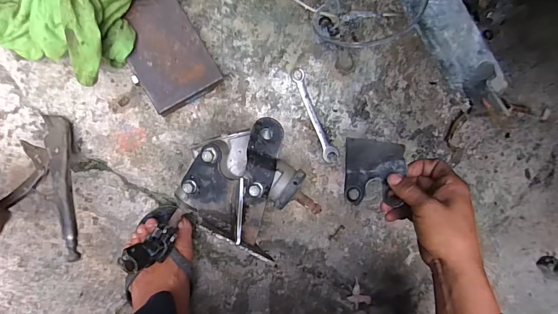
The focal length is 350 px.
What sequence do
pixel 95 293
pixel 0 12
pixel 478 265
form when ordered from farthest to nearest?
pixel 95 293 → pixel 0 12 → pixel 478 265

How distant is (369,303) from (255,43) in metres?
0.50

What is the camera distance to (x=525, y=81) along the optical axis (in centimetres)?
67.6

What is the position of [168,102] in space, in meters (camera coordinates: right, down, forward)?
(-0.160, -0.079, 0.504)

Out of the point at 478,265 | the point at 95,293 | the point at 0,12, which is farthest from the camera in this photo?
the point at 95,293

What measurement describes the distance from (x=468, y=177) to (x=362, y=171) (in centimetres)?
28.8

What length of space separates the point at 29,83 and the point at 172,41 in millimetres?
238

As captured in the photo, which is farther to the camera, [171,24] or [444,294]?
[171,24]

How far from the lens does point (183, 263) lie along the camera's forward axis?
54.0 cm

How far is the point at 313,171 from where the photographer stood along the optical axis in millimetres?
592

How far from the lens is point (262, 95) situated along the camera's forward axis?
581 millimetres

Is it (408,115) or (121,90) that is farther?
(408,115)

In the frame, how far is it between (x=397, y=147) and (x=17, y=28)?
1.762ft

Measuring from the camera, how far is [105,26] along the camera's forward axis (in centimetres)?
47.5

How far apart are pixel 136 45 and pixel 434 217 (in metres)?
0.46

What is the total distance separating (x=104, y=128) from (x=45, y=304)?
12.14 inches

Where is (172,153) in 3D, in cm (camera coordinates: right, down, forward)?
(-17.1, -0.5, 55.6)

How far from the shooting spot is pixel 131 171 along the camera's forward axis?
21.80 inches

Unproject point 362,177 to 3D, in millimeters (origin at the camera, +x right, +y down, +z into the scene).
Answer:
(110, 27, 455)

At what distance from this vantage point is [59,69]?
1.749 ft

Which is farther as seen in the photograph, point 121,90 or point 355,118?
point 355,118

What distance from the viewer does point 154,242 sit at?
0.52m

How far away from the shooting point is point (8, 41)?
0.49 metres
